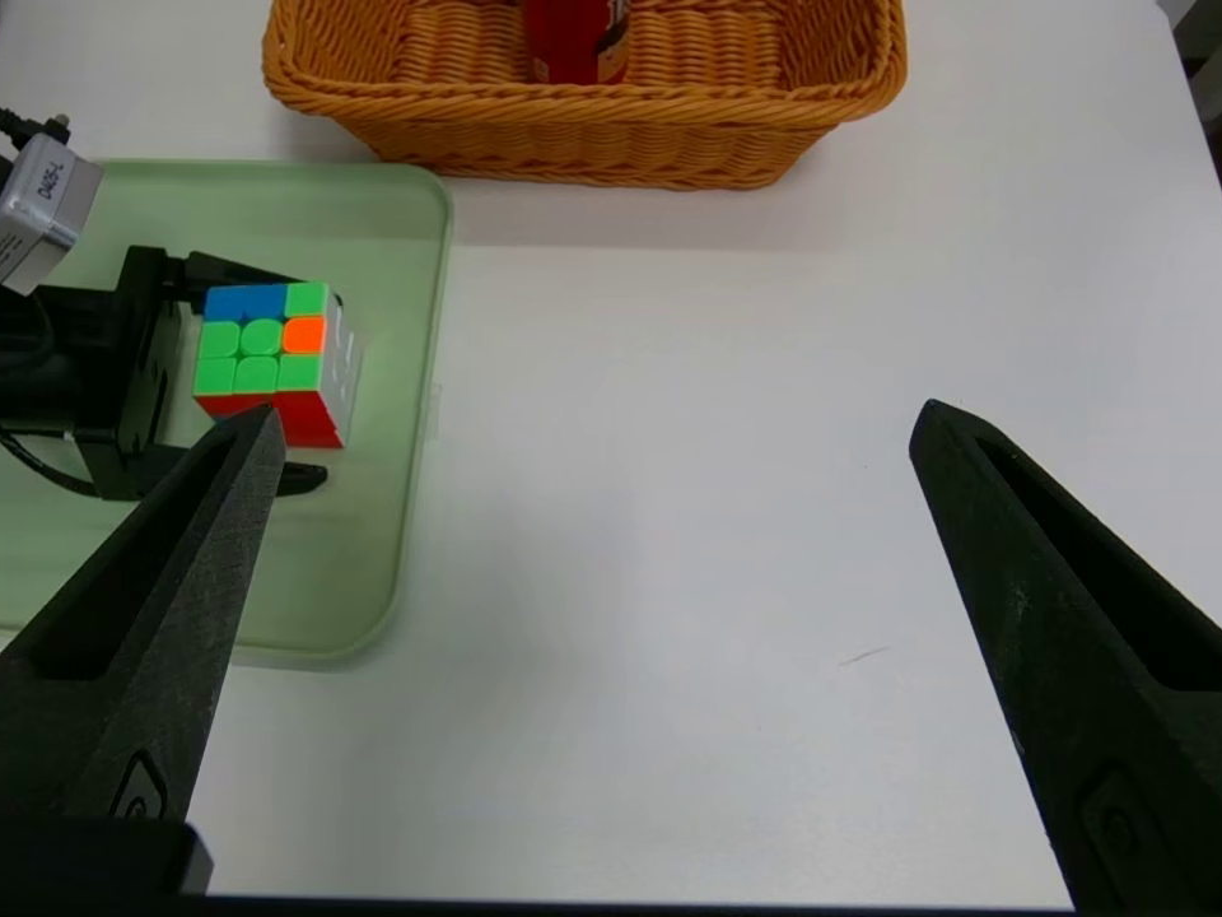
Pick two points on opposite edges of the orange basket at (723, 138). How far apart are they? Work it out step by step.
Actual size ≈ 27.9 cm
Edges: (274, 94), (895, 94)
Apparent size = 895 - 274 = 621 px
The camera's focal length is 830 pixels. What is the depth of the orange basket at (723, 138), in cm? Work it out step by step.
Depth = focal length · actual size / apparent size = 830 · 27.9 / 621 = 37.3 cm
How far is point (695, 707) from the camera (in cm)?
34.2
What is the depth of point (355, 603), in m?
0.366
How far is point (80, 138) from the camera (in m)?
0.492
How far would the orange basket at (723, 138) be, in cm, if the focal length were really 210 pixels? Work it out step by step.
Depth = focal length · actual size / apparent size = 210 · 27.9 / 621 = 9.4 cm
